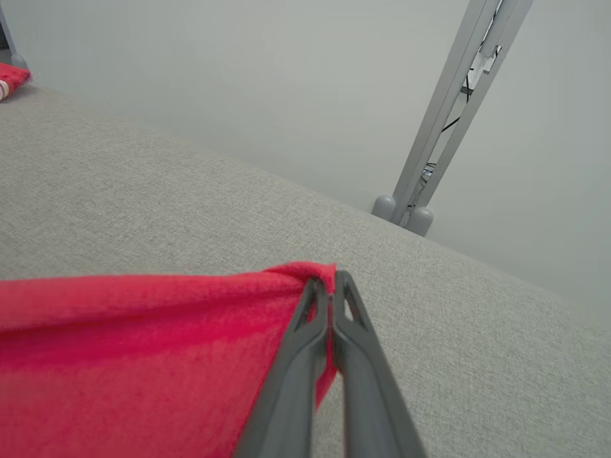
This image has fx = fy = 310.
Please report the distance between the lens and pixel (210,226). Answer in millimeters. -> I'd estimate 245 mm.
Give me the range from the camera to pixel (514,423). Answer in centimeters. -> It's about 17.2 cm away.
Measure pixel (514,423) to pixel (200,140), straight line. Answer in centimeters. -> Looks like 69.0 cm.
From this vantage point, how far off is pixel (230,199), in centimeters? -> That's 28.2 cm.
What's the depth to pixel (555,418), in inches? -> I'd say 7.1 in.
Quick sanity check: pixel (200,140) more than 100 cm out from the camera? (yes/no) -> No
